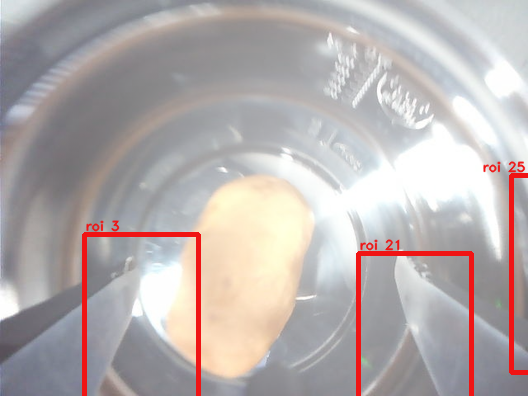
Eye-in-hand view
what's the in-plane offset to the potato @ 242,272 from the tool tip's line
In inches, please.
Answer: left: 0.4 inches / down: 0.5 inches
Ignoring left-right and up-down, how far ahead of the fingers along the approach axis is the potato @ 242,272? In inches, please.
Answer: 0.8 inches
